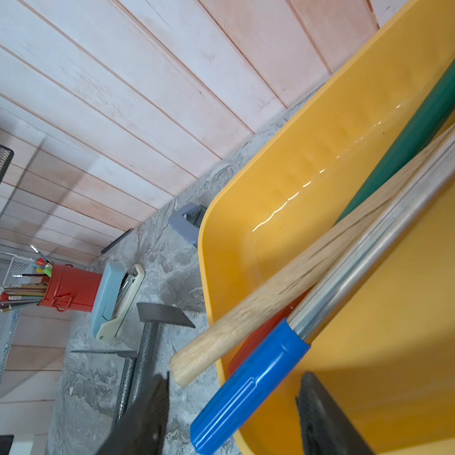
How far forward, along the gripper's axis, is the wooden handle at pixel (281,286) from the tips of the jaws? Use cm. Digits only. 10
How far forward, along the gripper's axis, is the green handle at pixel (448,95) from the tips of the jaws? Use cm. Digits only. 17
Relative to my gripper, is the wooden handle at pixel (281,286) on the left or the right? right
how to center the jaws on the green handle at pixel (448,95)? left or right, up or down, how much
Use cm. Digits only. Count left and down as positive. [-16, -9]
